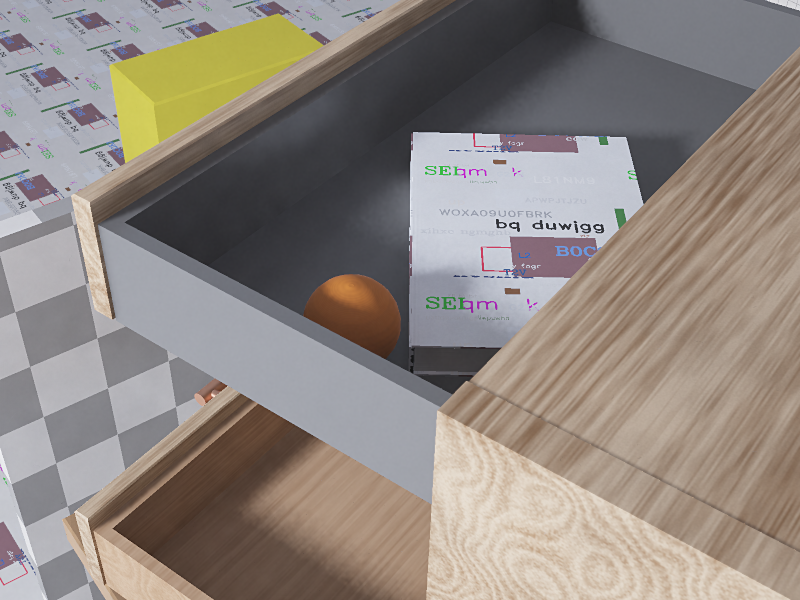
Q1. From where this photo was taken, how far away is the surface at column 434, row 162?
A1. 59.2 cm

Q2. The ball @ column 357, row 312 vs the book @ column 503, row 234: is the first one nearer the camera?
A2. yes

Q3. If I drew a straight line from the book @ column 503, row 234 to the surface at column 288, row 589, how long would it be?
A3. 30.2 cm

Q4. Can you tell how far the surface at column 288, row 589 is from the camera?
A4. 71.8 cm

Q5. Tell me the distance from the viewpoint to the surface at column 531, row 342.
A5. 39.0 cm

